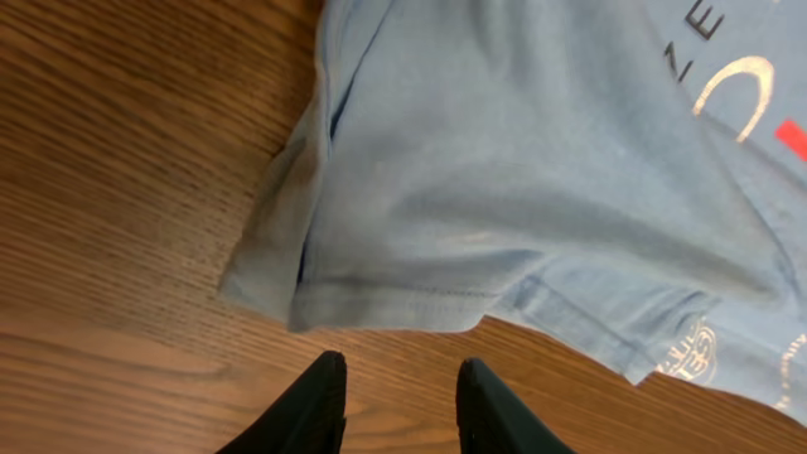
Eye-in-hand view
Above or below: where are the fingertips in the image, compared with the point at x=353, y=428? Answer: above
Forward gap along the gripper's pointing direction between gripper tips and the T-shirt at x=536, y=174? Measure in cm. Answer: 7.2
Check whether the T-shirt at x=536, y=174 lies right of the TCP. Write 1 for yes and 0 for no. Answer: 1
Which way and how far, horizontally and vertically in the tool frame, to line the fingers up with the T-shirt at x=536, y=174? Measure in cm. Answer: right 4.9, up 2.4
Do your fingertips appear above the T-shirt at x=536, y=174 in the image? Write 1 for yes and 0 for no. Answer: 0
